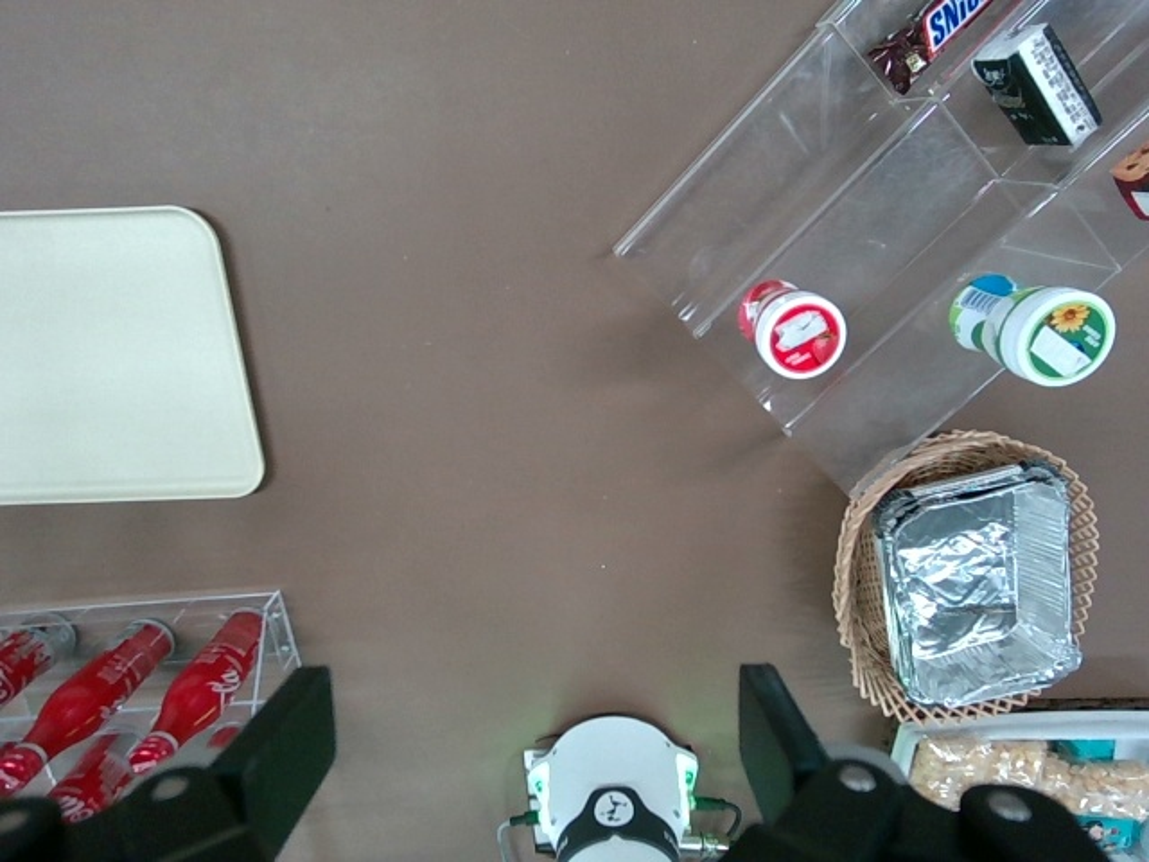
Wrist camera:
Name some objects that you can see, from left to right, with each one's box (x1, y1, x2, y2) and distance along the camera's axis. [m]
clear plastic divided tray: [614, 0, 1149, 492], 0.583 m
clear plastic bin: [616, 29, 912, 334], 0.567 m
white red round container: [738, 280, 847, 379], 0.418 m
wicker basket: [833, 431, 1099, 724], 0.673 m
silver foil package: [873, 460, 1081, 708], 0.617 m

